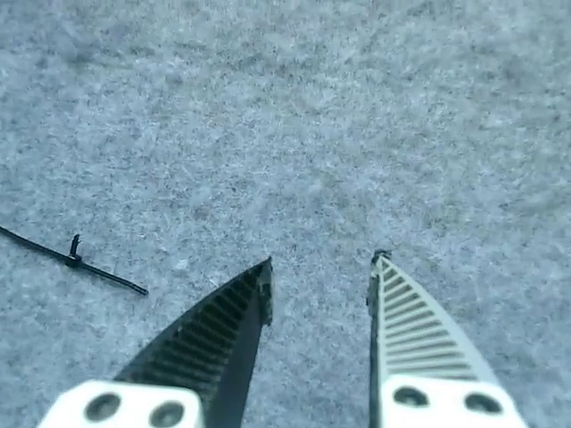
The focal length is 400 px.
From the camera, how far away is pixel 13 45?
7.16 inches

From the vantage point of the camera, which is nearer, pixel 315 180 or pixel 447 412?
pixel 447 412

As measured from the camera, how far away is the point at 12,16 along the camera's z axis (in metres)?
0.18

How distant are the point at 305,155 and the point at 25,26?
0.464 feet

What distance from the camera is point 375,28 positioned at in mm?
166

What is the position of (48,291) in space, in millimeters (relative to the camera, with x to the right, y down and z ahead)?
(-99, 32, 170)

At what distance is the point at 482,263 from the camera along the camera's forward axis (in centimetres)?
15.5

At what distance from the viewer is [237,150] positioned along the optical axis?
168mm

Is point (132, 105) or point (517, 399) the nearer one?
point (517, 399)

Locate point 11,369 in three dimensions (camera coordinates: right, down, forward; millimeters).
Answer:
(-115, 65, 169)

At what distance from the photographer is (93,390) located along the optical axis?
76 mm

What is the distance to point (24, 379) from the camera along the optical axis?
0.17m

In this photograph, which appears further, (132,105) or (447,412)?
(132,105)

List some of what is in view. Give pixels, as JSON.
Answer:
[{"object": "thin black cable tie", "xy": [76, 263]}]

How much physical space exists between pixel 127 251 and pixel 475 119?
151 millimetres

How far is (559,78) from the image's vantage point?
6.21 inches

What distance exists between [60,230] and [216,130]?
0.08m

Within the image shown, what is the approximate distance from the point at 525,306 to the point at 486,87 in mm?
86
